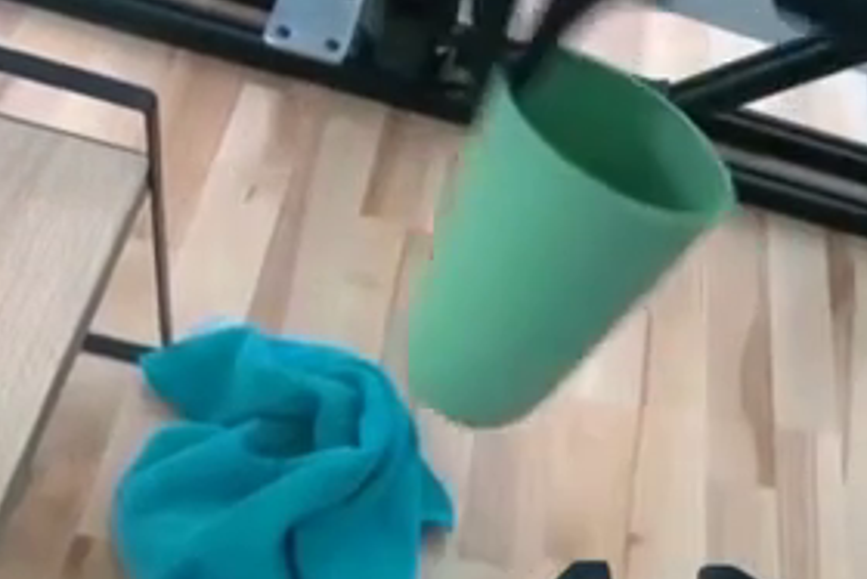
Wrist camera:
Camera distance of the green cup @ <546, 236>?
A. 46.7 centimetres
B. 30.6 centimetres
B.
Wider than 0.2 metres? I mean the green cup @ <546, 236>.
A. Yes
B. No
B.
